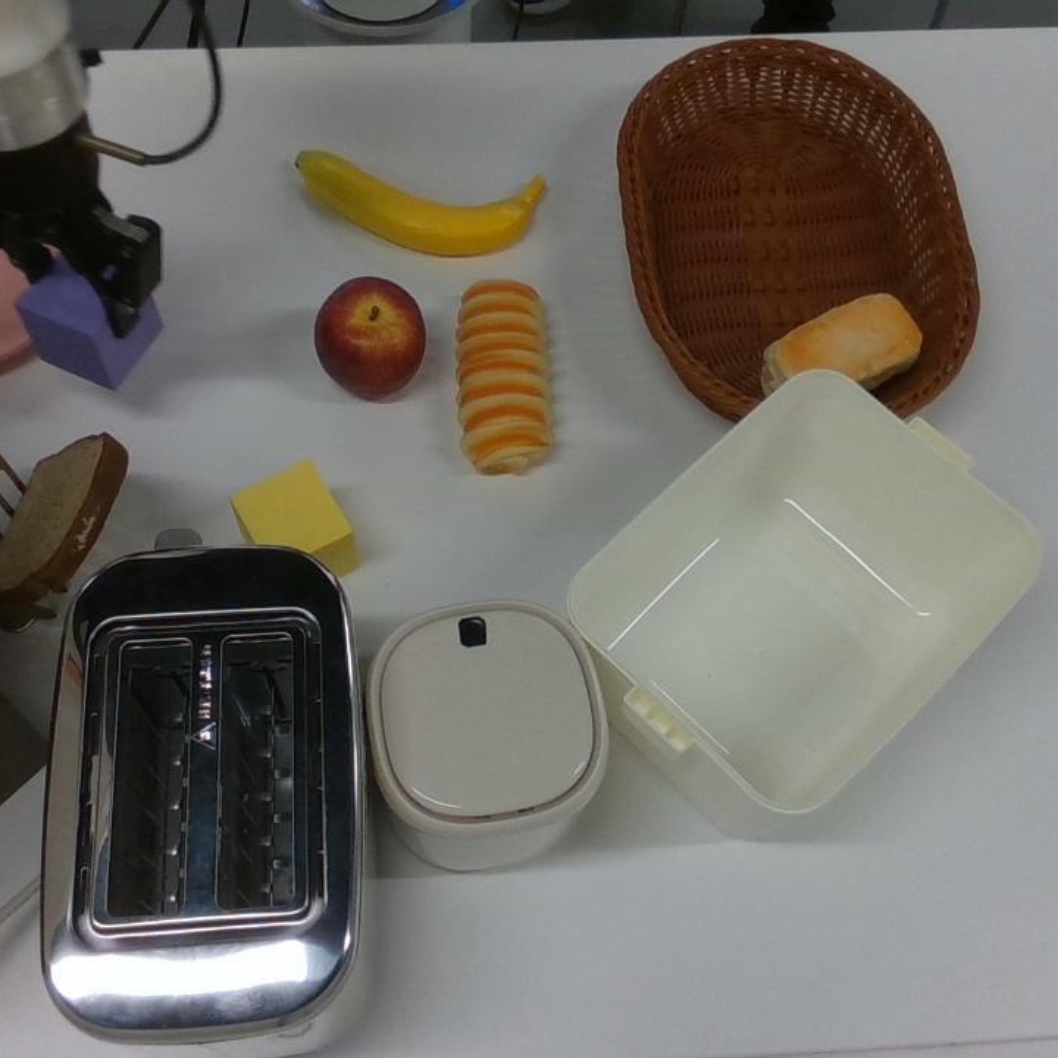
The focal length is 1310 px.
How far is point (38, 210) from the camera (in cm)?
73.7
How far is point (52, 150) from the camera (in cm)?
70.9
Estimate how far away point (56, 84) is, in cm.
67.6
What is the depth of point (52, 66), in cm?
66.7
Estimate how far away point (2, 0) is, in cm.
62.3
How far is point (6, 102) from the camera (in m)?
0.664
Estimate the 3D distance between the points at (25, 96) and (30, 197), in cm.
7.3
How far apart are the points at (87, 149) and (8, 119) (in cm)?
6.6
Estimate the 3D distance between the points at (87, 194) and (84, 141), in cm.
3.1
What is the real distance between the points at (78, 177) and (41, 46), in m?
0.091
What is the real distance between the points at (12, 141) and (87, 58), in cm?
6.4
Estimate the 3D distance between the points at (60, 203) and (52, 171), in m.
0.025
